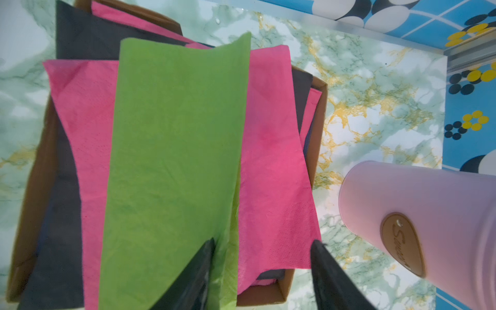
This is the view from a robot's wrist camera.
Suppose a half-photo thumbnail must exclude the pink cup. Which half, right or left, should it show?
left
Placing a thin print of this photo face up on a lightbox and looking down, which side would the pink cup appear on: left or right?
right
